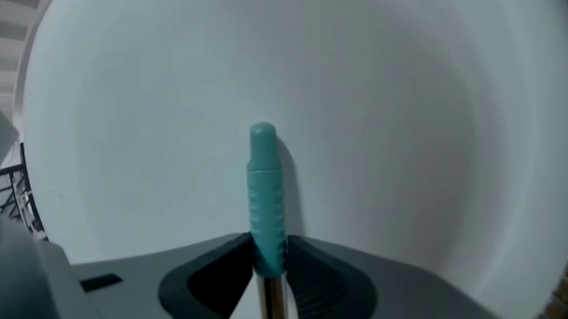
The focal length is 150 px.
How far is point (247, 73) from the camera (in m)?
0.095
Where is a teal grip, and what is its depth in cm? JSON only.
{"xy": [265, 185], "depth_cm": 9.8}
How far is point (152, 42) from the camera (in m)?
0.100
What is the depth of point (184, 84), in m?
0.100
